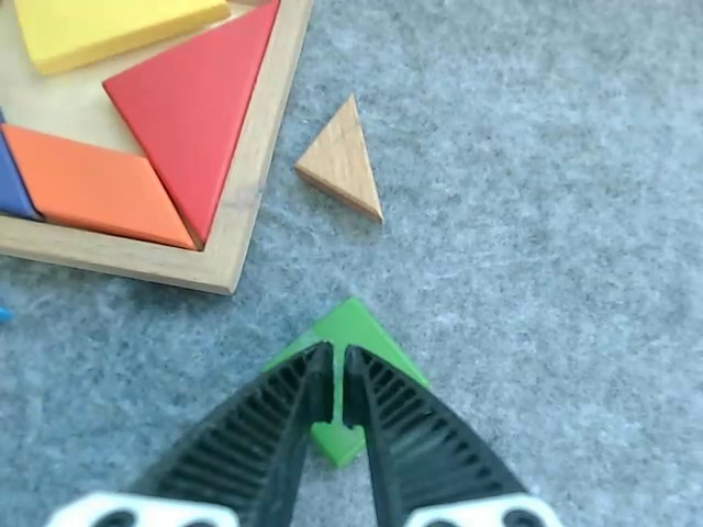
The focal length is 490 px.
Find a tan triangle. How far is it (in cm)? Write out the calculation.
Position in the image: (343, 165)
Opposite edges: (299, 175), (368, 158)
Apparent span = sqrt((368 - 299)^2 + (175 - 158)^2) = 71 px
Actual span ≈ 2.3 cm
Distance = focal length * actual span / apparent span = 490 * 2.3 / 71 = 15.9 cm
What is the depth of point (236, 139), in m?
0.16
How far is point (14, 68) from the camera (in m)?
0.17
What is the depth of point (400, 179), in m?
0.17
